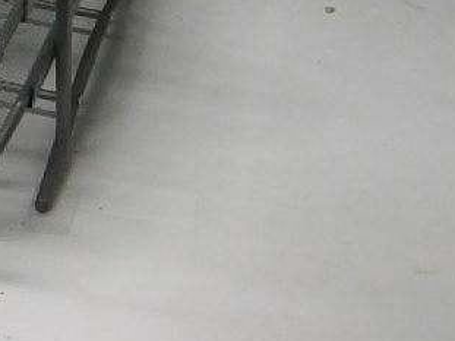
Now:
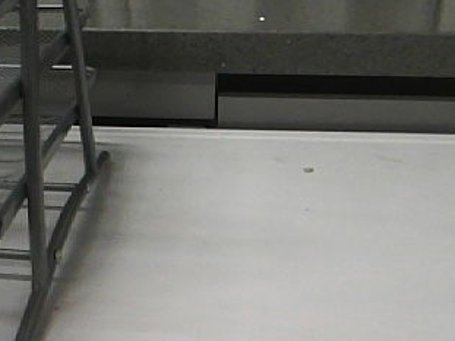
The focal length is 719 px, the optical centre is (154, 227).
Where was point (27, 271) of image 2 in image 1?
[50, 109]
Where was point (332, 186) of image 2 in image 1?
[349, 34]
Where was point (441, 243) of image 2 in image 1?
[433, 116]
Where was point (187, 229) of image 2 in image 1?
[202, 72]
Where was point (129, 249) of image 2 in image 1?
[145, 91]
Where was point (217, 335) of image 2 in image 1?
[214, 197]
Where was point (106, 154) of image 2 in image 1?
out of view
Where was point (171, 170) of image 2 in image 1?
out of view
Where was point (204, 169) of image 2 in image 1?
out of view
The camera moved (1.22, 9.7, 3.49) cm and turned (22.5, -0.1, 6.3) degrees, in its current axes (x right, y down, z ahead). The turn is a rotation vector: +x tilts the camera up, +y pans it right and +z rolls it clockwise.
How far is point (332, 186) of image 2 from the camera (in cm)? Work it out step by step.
Match in image 1: (349, 34)
Lens distortion: small
Without the rotation = (349, 34) rotated by (-22.5, 0.1, -6.3) degrees = (338, 301)
Parallax in y = 301 - 186 = 115 px
Pixels from centre = 301 - 227 = 74 px
Depth = (focal length * move down - pixels from centre * move ahead) / parallax = (719 * 9.7 - 74 * 3.49) / 115 = (6974.3 - 258.26) / 115 = 6716.04 / 115 = 58.4 cm
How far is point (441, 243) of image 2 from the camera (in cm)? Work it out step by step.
Match in image 1: (433, 116)
Lens distortion: small
Without the rotation = (433, 116) rotated by (-22.5, 0.1, -6.3) degrees = (439, 371)
Parallax in y = 371 - 243 = 128 px
Pixels from centre = 371 - 227 = 144 px
Depth = (focal length * move down - pixels from centre * move ahead) / parallax = (719 * 9.7 - 144 * 3.49) / 128 = (6974.3 - 502.56) / 128 = 6471.74 / 128 = 50.6 cm
